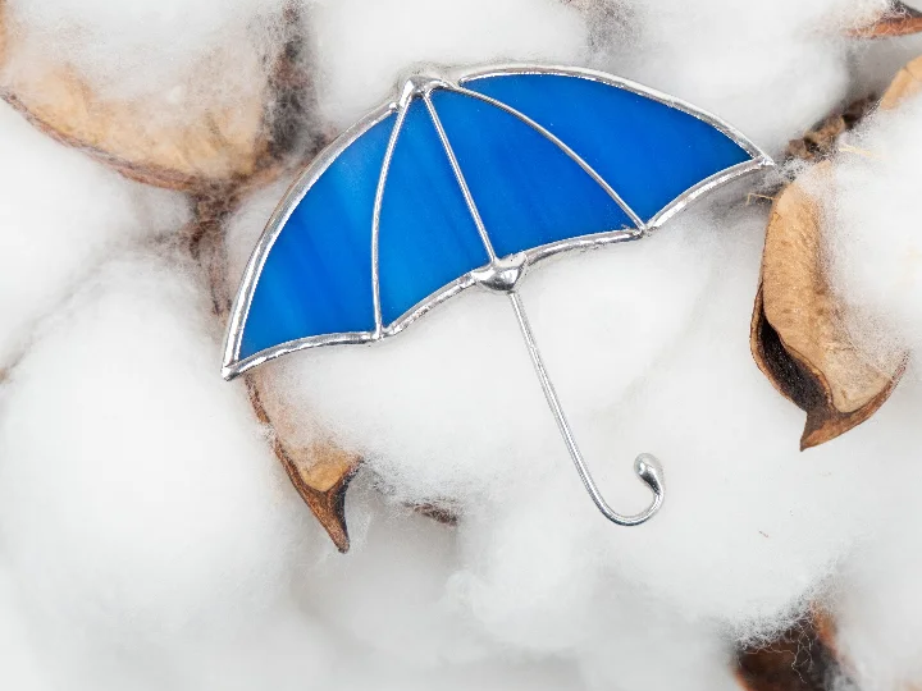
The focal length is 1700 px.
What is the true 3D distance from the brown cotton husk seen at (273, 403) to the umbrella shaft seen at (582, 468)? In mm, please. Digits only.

42

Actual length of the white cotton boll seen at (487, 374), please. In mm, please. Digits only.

55

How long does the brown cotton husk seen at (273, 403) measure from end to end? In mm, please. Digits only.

50

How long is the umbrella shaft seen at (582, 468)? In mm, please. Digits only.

35

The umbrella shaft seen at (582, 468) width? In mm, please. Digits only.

10

